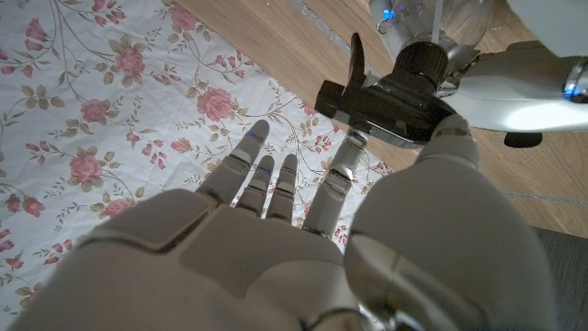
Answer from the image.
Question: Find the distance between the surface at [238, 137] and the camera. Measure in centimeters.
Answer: It's 56.1 centimeters away.

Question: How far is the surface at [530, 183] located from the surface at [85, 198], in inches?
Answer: 37.5 inches

